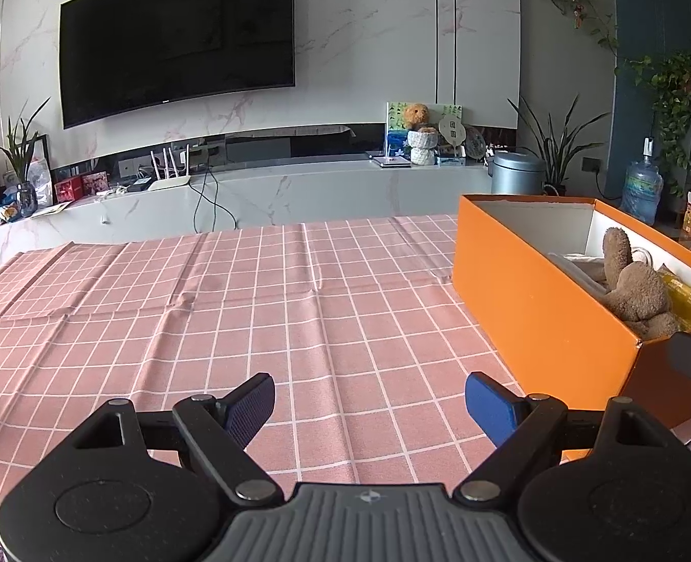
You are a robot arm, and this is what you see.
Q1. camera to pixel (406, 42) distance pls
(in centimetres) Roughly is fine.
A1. 159 centimetres, roughly.

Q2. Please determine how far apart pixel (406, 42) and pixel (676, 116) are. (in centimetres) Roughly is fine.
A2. Just about 188 centimetres.

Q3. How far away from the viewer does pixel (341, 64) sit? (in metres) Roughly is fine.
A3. About 1.62 metres.

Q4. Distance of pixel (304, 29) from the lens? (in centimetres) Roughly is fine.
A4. Roughly 152 centimetres from the viewpoint.

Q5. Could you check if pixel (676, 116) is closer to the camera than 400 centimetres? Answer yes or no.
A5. yes

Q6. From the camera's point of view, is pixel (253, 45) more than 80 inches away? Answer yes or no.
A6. no

